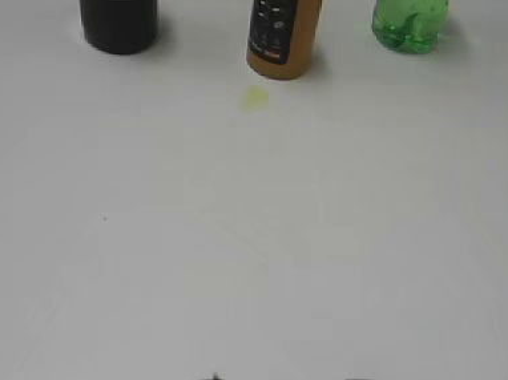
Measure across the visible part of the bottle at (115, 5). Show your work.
Physical size: about 5.7 cm
Opposite edges: (80, 5), (156, 5)
Size in the image = 156 - 80 = 76 px
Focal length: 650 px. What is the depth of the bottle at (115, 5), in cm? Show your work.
Distance from the camera = focal length * physical size / size in the image = 650 * 5.7 / 76 = 48.8 cm
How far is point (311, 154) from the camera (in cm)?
48.0
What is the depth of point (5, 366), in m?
0.352
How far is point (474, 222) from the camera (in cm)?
45.2
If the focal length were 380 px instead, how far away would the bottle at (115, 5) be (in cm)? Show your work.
Distance from the camera = focal length * physical size / size in the image = 380 * 5.7 / 76 = 28.5 cm
